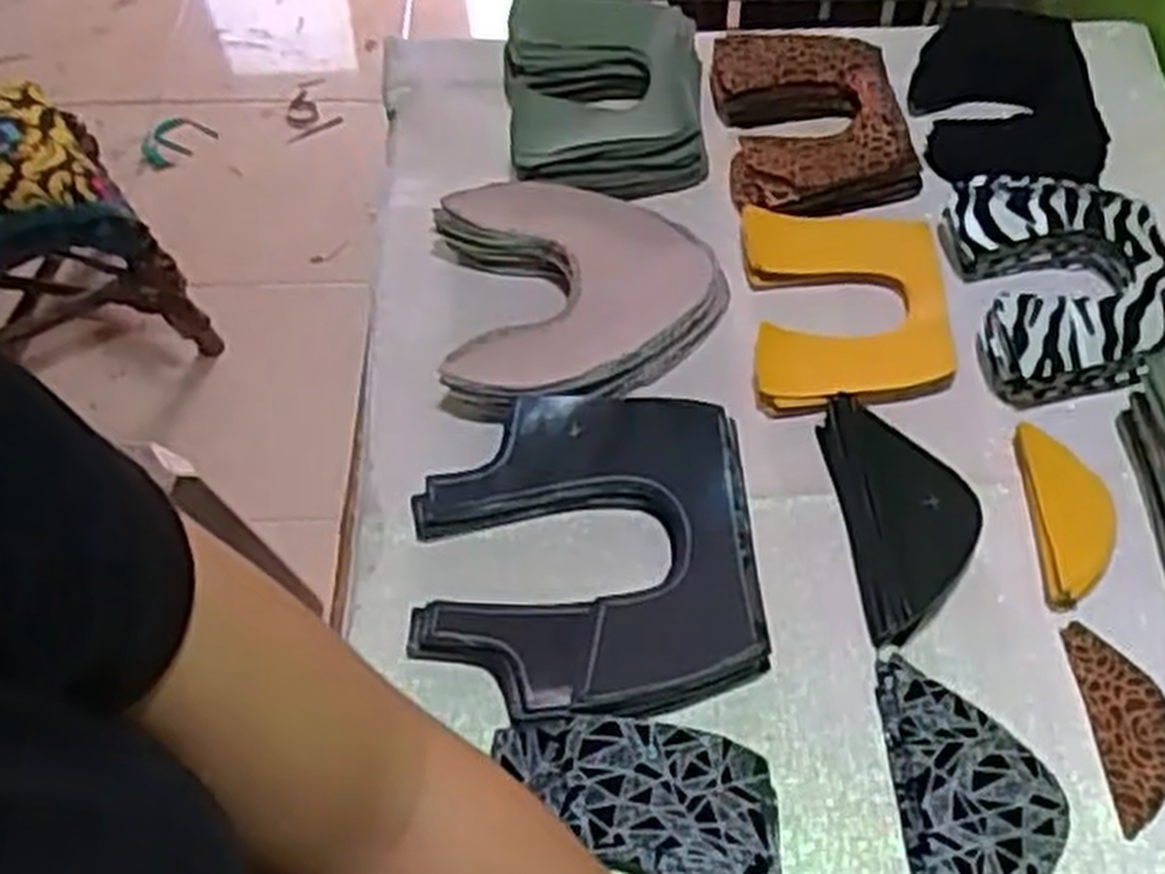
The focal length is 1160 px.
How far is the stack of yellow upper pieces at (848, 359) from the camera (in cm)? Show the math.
Endpoints: (753, 358), (957, 359)
Physical size ≈ 13.1 cm
Size in the image = √((957 − 753)² + (359 − 358)²) = 204 px
Depth = focal length × physical size / size in the image = 1160 × 13.1 / 204 = 74.5 cm
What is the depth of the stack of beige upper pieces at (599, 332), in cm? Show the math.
Endpoints: (444, 247), (709, 247)
Physical size ≈ 16.9 cm
Size in the image = 709 − 444 = 265 px
Depth = focal length × physical size / size in the image = 1160 × 16.9 / 265 = 74.0 cm
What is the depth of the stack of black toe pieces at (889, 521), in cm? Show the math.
Endpoints: (837, 396), (902, 644)
Physical size ≈ 14.7 cm
Size in the image = √((902 − 837)² + (644 − 396)²) = 256 px
Depth = focal length × physical size / size in the image = 1160 × 14.7 / 256 = 66.6 cm
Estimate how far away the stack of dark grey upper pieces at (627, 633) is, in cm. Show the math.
Endpoints: (408, 631), (768, 631)
Physical size ≈ 20.0 cm
Size in the image = 768 − 408 = 360 px
Depth = focal length × physical size / size in the image = 1160 × 20.0 / 360 = 64.4 cm
